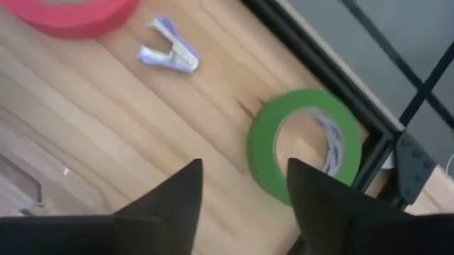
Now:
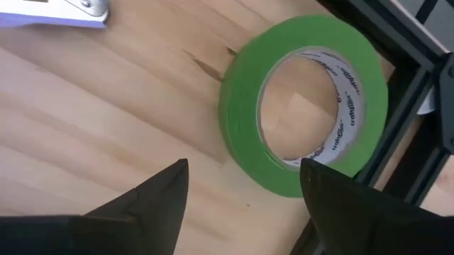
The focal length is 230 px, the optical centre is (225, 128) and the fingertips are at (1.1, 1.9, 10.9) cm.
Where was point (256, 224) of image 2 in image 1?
[260, 227]
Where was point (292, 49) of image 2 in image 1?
[301, 107]
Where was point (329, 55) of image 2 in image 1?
[324, 115]
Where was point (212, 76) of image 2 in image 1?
[247, 114]
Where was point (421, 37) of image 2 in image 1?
[381, 116]
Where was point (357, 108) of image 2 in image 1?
[340, 156]
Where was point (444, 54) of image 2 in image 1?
[398, 132]
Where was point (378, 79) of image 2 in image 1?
[355, 139]
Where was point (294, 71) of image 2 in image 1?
[300, 122]
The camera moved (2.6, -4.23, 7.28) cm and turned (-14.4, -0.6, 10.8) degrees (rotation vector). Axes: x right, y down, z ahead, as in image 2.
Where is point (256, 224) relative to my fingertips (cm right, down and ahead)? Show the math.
Same point in image 1: (260, 227)
Lens distortion: small
Corrected for the turn = (260, 227) rotated by (14.4, 0.6, -10.8) degrees = (272, 157)
Parallax in y = 157 - 224 = -67 px
Pixels from centre = 157 - 128 = 29 px
Depth = (focal length * move down - pixels from centre * move ahead) / parallax = (230 * (-4.23) - 29 * 7.28) / (-67) = (-972.9 - 211.12) / (-67) = -1184.02 / (-67) = 17.7 cm
Right of the camera = (x - centre x) * depth / focal length = (256 - 225) * 17.7 / 230 = 2.4 cm
Down from the camera = (y - centre y) * depth / focal length = (224 - 128) * 17.7 / 230 = 7.4 cm
Offset = (right, down, depth) - fingertips = (2.4, 7.4, 17.7) - (1.1, 1.9, 10.9) = (1.3, 5.5, 6.8) cm
Between the fingers? no
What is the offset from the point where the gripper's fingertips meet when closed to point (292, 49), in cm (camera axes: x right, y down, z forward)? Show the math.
Same point in image 1: (301, 107)
Lens distortion: small
Corrected for the turn = (301, 107) rotated by (14.4, 0.6, -10.8) degrees = (297, 31)
Parallax in y = 31 - 49 = -18 px
Pixels from centre = 31 - 128 = -97 px
Depth = (focal length * move down - pixels from centre * move ahead) / parallax = (230 * (-4.23) - (-97) * 7.28) / (-18) = (-972.9 - (-706.16)) / (-18) = -266.74 / (-18) = 14.8 cm
Right of the camera = (x - centre x) * depth / focal length = (292 - 225) * 14.8 / 230 = 4.3 cm
Down from the camera = (y - centre y) * depth / focal length = (49 - 128) * 14.8 / 230 = -5.1 cm
Offset = (right, down, depth) - fingertips = (4.3, -5.1, 14.8) - (1.1, 1.9, 10.9) = (3.2, -7.0, 3.9) cm
Between the fingers? no
